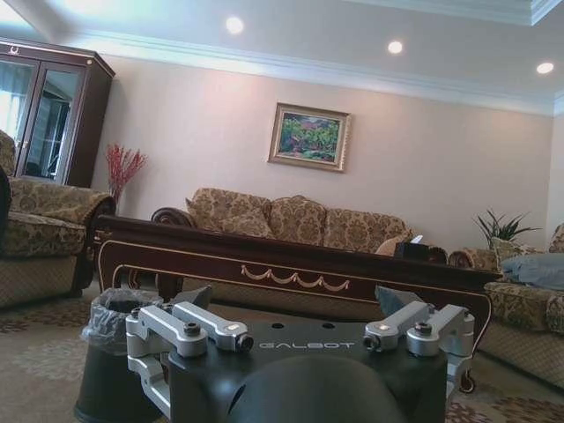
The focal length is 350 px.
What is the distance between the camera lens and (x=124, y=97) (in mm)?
3710

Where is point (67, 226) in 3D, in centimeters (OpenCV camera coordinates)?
(-109.6, 6.8, 178.2)

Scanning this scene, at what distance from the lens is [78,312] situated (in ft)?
5.837

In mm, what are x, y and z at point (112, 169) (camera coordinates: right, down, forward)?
(-1649, -441, 3418)

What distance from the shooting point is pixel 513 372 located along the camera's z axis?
71.50 inches

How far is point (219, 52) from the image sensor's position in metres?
3.736

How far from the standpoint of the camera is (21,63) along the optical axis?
3.294 m

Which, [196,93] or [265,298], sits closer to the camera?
[265,298]

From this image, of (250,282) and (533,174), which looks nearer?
(250,282)

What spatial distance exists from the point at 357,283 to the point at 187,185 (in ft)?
8.486

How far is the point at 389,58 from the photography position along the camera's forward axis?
3.491m

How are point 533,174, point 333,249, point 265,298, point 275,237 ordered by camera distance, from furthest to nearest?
point 533,174
point 275,237
point 265,298
point 333,249

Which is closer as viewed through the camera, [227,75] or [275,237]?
[275,237]

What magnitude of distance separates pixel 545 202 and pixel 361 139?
6.738ft

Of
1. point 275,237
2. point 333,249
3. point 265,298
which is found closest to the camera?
point 333,249

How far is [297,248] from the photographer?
1.405 m

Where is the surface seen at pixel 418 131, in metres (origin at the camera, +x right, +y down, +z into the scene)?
(1.499, -0.882, 3.689)

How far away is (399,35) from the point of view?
312.0 cm

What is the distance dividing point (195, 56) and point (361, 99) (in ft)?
6.144

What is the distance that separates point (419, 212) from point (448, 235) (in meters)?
0.387

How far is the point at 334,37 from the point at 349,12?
36.1cm

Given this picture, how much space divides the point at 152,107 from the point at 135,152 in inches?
20.16

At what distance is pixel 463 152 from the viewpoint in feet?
12.036
